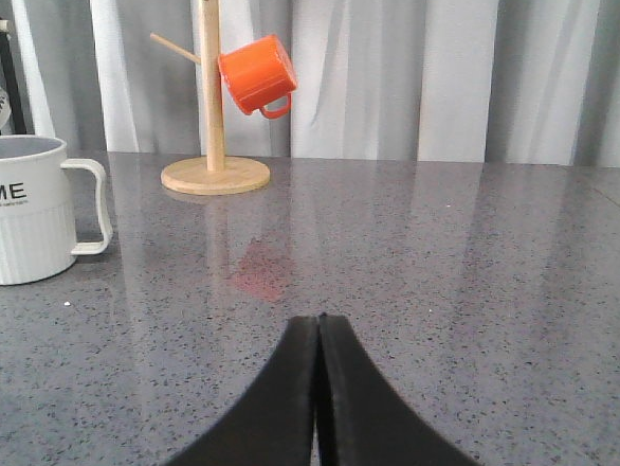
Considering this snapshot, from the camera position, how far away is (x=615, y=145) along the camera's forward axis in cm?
74.0

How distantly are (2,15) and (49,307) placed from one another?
21.77 inches

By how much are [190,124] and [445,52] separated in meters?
0.38

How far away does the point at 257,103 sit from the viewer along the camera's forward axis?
593mm

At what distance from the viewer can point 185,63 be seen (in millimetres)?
747

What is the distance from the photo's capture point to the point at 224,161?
2.133 ft

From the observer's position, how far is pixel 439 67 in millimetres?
695

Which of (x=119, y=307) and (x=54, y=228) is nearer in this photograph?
(x=119, y=307)

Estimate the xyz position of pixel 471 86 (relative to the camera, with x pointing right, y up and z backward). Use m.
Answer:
(0.216, 0.196, -0.697)

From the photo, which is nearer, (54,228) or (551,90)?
(54,228)

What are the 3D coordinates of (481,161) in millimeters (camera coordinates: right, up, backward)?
(246, 102, -745)

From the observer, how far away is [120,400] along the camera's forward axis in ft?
0.93

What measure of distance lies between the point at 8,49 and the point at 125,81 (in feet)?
0.53

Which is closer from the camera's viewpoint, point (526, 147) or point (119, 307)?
point (119, 307)

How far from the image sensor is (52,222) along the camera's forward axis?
398mm

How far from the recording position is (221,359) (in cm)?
31.7

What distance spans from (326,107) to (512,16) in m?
0.27
